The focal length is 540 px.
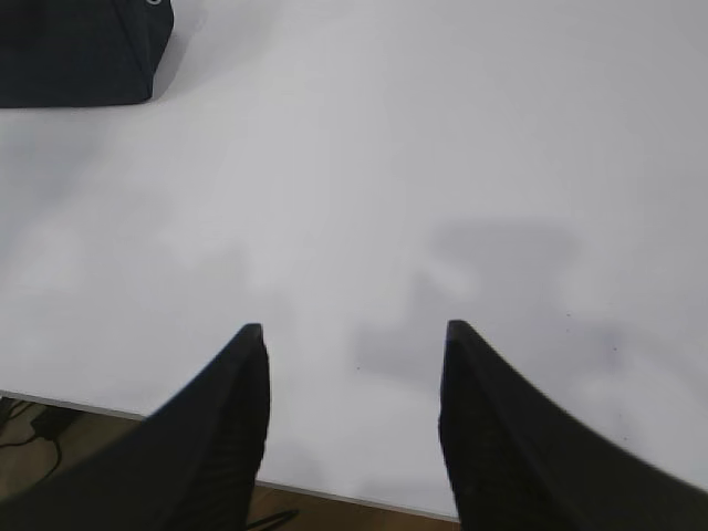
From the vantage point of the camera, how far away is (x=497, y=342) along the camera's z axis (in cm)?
36.3

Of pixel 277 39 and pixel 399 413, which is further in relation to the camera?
pixel 277 39

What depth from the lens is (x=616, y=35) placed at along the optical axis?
0.532 m

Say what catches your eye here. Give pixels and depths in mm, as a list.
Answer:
- lunch bag (77, 50): 459 mm

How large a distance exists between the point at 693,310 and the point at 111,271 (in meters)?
0.413

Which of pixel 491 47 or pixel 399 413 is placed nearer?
pixel 399 413

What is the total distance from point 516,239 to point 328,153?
17.2cm

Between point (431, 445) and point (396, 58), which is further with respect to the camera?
point (396, 58)

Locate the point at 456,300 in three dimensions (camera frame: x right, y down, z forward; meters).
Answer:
(0.070, 0.038, 0.381)

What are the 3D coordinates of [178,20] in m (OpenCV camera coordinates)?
(-0.189, -0.239, 0.581)

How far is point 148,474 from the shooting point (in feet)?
0.218

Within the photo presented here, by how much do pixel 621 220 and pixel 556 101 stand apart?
13.5cm

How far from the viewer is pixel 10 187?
46.0 cm

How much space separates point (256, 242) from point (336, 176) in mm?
89

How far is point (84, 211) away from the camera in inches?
17.44

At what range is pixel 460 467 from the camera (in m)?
0.103

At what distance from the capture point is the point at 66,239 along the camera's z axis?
0.428 metres

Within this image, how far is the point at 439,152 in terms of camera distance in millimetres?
460
